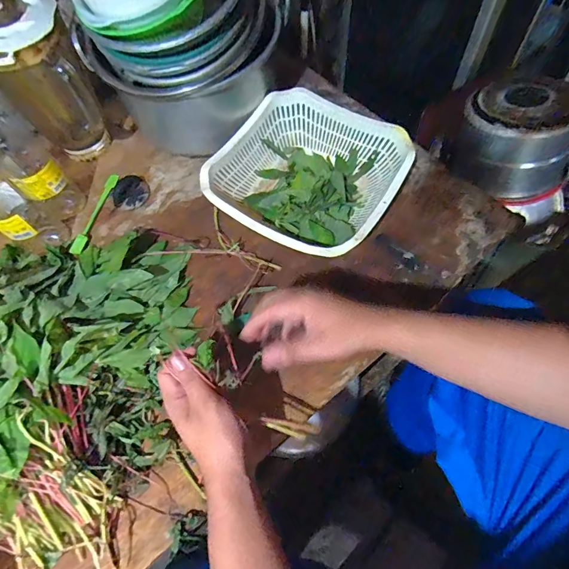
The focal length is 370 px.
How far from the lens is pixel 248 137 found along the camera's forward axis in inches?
26.18

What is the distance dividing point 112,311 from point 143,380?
0.11m

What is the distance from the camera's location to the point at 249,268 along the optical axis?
612 millimetres

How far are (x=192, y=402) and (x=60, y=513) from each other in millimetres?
230

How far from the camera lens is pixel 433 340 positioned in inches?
15.53

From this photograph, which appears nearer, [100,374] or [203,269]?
[100,374]

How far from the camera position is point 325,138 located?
0.69m

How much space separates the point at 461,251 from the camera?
62.0cm

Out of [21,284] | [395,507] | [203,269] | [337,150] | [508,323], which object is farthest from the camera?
[395,507]

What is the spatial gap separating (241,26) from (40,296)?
463 millimetres

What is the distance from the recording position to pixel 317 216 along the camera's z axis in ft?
2.01

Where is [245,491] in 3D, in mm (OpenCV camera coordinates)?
(-38, 200, 362)

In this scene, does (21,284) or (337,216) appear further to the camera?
(337,216)

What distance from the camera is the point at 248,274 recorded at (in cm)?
60.7

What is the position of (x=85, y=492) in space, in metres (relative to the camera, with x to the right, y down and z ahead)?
(-0.230, 0.241, 0.433)

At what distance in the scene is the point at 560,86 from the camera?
77.6 cm

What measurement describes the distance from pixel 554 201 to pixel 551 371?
27.71 inches

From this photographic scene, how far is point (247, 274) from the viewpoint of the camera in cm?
60.7

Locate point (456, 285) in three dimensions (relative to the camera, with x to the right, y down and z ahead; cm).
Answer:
(27.1, 0.1, 59.0)

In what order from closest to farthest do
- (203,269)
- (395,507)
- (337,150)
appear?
(203,269) → (337,150) → (395,507)

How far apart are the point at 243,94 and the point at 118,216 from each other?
1.006 feet

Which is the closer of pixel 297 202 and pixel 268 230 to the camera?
pixel 268 230

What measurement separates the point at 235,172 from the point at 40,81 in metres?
0.34
